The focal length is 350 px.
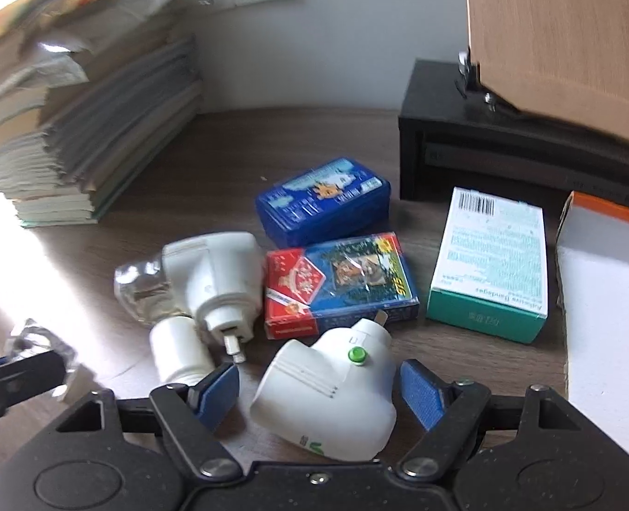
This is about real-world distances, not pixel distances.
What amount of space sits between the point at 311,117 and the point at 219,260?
30.6 cm

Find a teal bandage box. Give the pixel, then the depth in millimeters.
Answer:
(489, 265), 177 millimeters

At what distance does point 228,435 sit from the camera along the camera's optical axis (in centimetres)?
15.9

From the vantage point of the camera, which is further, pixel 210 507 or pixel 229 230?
pixel 229 230

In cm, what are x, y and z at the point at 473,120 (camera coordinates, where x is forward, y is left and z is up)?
(21.0, -10.9, 9.6)

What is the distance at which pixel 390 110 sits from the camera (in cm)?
41.8

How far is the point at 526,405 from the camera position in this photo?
0.070 metres

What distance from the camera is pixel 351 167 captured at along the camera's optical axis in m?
0.260

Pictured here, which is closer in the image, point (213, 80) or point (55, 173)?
point (55, 173)

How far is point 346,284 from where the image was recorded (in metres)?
0.197

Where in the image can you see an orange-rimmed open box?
(615, 223)

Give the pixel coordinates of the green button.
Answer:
(357, 355)

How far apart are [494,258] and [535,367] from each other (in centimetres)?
6.7

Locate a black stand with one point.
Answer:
(480, 143)

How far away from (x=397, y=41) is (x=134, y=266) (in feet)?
1.245

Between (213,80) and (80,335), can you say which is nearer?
(80,335)

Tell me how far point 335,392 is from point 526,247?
14.6 centimetres

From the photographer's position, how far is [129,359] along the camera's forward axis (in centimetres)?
20.1

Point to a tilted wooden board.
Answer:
(582, 39)

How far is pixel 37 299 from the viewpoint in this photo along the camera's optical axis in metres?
0.261

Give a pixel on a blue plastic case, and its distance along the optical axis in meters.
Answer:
(324, 200), 0.234 meters

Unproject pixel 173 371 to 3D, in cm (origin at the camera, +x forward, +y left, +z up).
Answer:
(15.6, 7.1, -5.7)

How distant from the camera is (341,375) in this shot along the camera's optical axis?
12.9 centimetres
